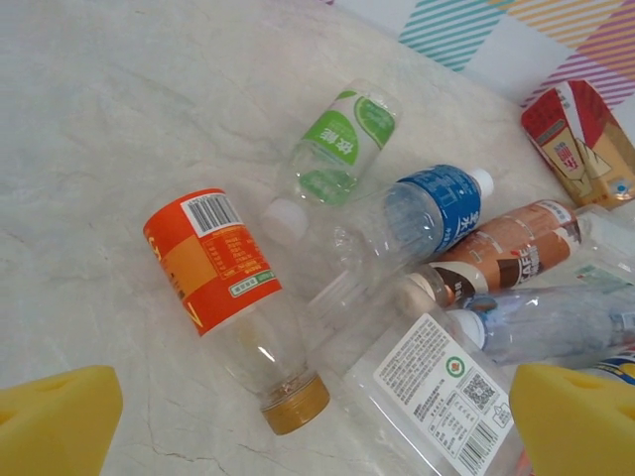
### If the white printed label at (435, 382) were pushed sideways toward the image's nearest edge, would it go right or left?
right

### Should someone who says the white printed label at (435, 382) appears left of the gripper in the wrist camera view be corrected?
yes

